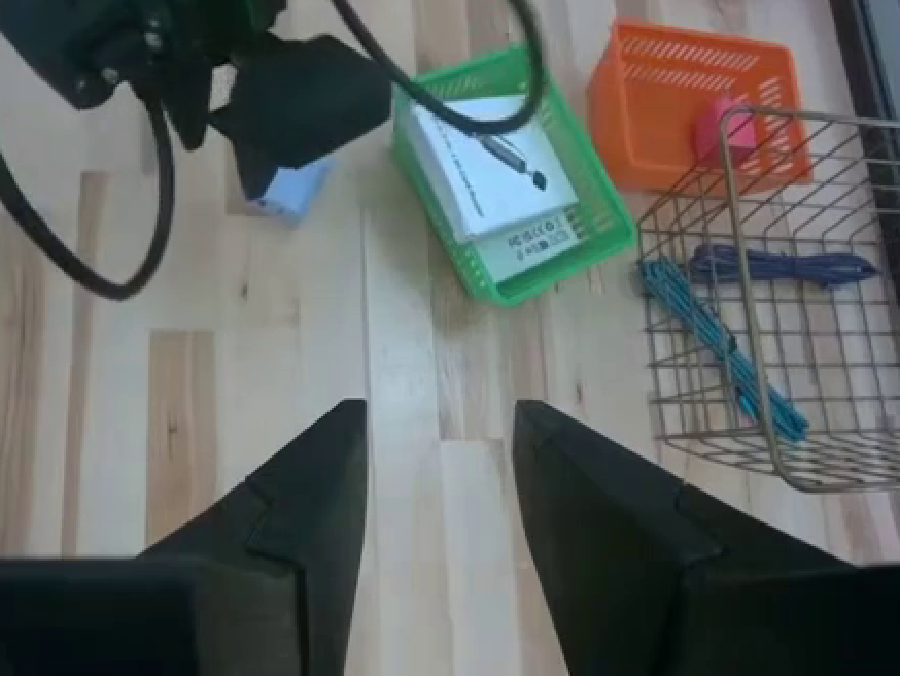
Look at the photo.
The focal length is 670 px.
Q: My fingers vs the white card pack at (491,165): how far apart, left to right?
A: 6 centimetres to the right
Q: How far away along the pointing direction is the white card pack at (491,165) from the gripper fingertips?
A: 31 centimetres
